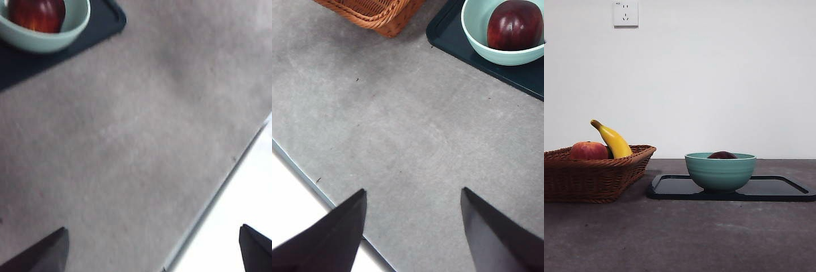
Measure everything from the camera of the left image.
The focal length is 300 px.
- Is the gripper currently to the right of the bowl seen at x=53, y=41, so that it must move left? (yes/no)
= Yes
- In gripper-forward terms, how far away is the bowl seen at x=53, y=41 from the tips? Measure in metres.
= 0.239
